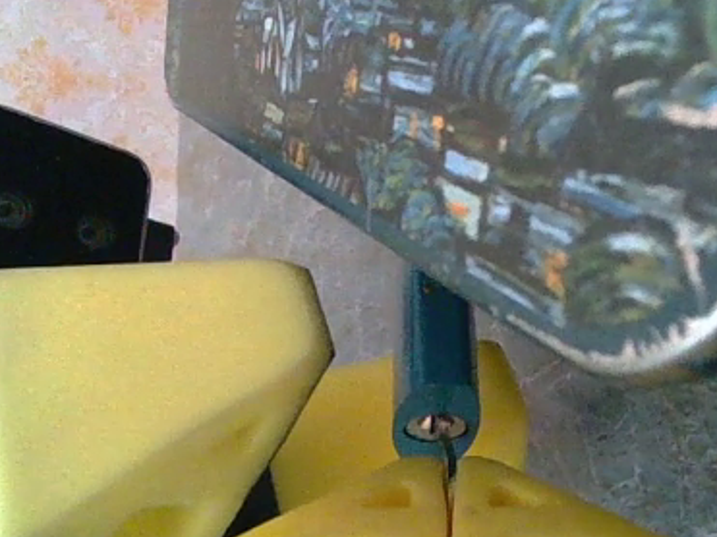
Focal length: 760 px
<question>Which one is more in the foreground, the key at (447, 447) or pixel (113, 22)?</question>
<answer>the key at (447, 447)</answer>
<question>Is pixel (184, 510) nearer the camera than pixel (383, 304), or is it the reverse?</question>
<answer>pixel (184, 510)</answer>
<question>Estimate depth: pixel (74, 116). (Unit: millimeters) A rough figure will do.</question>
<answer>around 633 mm</answer>
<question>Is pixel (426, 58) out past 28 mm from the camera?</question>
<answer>yes</answer>
